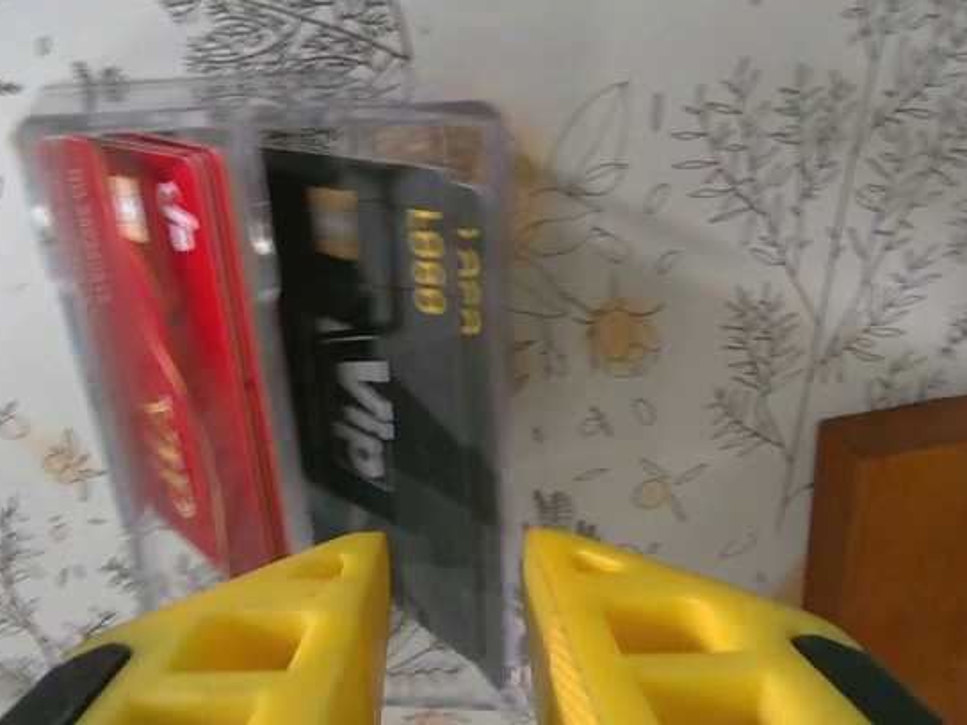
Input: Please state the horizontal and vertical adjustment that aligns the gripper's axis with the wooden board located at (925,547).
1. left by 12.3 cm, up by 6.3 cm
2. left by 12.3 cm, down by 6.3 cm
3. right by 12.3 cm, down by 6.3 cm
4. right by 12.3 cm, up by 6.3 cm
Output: 3.
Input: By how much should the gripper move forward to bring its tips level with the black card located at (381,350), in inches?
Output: 0.9 in.
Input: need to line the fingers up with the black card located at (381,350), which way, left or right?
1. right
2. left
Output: 2.
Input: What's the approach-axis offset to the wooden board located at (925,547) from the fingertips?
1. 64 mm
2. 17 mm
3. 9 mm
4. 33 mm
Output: 1.
